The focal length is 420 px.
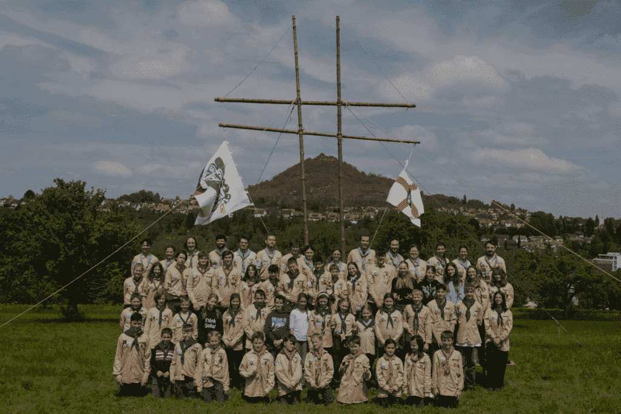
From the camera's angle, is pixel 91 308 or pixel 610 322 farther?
pixel 91 308

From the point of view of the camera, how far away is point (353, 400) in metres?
7.55

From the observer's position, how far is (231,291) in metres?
9.05

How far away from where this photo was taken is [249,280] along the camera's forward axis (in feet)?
28.9

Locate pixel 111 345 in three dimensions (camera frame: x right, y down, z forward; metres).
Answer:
(-6.23, 4.35, 13.03)

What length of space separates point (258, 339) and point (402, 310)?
287 centimetres

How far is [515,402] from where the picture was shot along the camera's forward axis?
779 centimetres

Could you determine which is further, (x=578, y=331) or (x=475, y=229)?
(x=475, y=229)

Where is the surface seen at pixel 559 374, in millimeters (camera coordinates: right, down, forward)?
(5595, 3775, 9344)

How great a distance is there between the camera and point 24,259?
21875mm

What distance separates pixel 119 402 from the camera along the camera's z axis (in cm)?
770

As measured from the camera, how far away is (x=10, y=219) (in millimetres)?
25281

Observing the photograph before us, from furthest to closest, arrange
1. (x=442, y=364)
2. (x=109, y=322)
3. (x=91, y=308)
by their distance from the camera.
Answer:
(x=91, y=308) → (x=109, y=322) → (x=442, y=364)

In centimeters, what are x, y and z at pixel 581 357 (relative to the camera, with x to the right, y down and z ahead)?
(706, 393, 1082)

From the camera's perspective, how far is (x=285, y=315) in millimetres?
8188

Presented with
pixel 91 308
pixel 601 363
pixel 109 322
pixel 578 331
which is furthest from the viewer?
pixel 91 308

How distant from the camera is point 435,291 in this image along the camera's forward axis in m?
8.47

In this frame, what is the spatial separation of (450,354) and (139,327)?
590cm

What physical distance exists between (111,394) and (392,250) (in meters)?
6.53

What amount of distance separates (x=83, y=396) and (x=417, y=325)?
6.64 m

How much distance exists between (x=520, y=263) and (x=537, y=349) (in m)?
15.9

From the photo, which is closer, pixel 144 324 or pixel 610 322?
pixel 144 324

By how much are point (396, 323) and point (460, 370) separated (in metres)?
1.36
